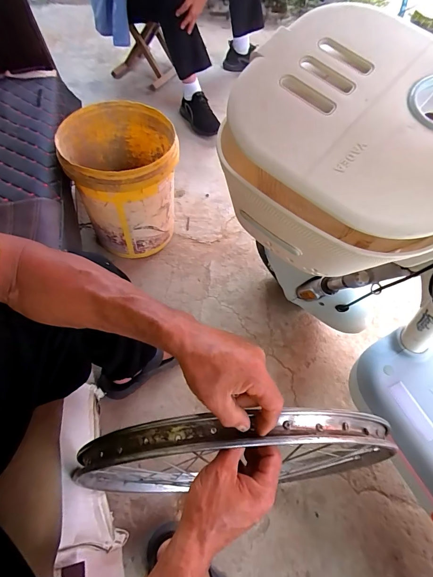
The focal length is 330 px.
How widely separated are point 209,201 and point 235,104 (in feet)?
2.881

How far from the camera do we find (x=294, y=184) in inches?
13.85

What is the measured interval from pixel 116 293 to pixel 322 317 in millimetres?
612

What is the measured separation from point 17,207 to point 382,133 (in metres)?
0.753

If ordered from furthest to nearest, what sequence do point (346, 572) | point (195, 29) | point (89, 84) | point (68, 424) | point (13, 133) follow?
point (89, 84) → point (195, 29) → point (13, 133) → point (346, 572) → point (68, 424)

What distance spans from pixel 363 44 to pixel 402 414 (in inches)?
23.05

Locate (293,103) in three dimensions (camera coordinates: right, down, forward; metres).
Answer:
(0.090, -0.216, 0.379)

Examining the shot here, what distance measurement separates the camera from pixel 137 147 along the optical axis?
1.031 meters

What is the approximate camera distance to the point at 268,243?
49.3 cm

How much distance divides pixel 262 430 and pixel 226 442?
40 mm

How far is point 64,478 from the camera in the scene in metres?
0.493

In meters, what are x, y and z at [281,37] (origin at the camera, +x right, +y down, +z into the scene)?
(0.081, -0.313, 0.406)

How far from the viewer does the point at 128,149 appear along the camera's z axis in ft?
3.408

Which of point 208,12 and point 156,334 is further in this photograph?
point 208,12

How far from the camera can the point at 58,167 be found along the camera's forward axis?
2.729 ft

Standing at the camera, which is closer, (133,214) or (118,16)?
(133,214)

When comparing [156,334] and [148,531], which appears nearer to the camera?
[156,334]

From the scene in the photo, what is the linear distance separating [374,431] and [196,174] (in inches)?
44.98

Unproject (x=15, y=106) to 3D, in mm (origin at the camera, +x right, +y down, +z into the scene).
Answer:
(-583, -529, 944)

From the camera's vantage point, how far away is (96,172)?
77.7cm

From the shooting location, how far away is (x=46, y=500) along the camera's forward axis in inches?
18.25

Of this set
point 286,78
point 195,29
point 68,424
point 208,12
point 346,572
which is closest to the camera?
point 286,78

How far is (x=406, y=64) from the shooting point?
39.0cm
